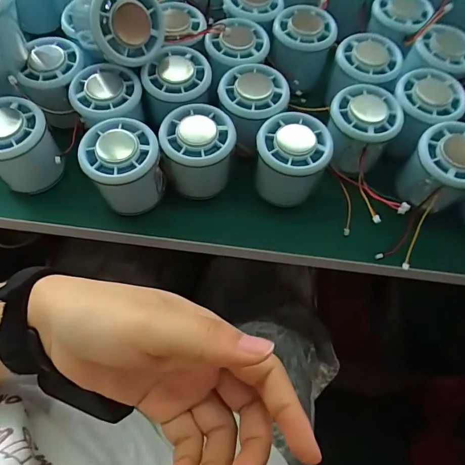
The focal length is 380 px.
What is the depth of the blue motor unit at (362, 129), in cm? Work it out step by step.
Edges: (365, 84), (365, 173)
True size: about 7.5 cm
Size in the image = 173 - 84 = 89 px
Distance = focal length * true size / size in the image = 380 * 7.5 / 89 = 32.0 cm
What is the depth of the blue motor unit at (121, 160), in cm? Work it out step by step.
Edges: (122, 117), (122, 214)
True size: about 7.6 cm
Size in the image = 214 - 117 = 97 px
Distance = focal length * true size / size in the image = 380 * 7.6 / 97 = 29.8 cm
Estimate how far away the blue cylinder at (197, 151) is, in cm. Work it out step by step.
Edges: (198, 103), (198, 199)
True size: about 7.7 cm
Size in the image = 199 - 103 = 96 px
Distance = focal length * true size / size in the image = 380 * 7.7 / 96 = 30.5 cm
